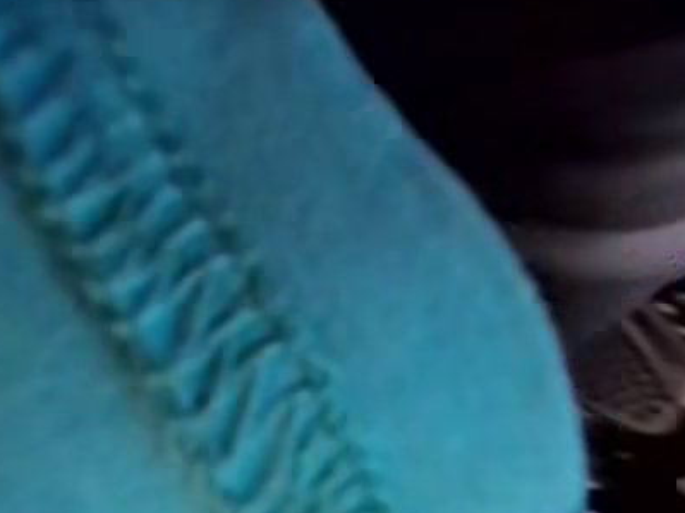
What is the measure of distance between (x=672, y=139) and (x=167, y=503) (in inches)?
3.19

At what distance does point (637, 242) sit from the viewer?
86mm

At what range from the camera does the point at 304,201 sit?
61 millimetres

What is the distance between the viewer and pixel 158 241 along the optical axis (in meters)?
0.057

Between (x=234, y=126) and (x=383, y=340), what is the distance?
0.030m

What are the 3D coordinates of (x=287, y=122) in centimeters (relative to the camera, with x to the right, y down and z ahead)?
(-0.6, -1.5, 6.0)

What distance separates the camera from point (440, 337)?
6.1cm

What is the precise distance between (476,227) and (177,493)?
0.153 feet

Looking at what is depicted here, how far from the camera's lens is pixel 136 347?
5.5 centimetres

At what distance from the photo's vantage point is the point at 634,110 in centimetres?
7.4

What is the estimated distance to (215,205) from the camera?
6.0 centimetres

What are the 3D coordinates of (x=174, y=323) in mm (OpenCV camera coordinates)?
(-18, 7, 55)

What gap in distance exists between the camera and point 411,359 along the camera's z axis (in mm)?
60

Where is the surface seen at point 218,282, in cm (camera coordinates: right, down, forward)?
(-1.4, 0.3, 5.8)

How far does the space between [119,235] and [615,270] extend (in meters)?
0.075

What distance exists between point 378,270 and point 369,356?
0.033ft

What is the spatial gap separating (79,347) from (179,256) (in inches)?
0.64

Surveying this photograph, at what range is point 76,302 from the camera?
0.182 ft
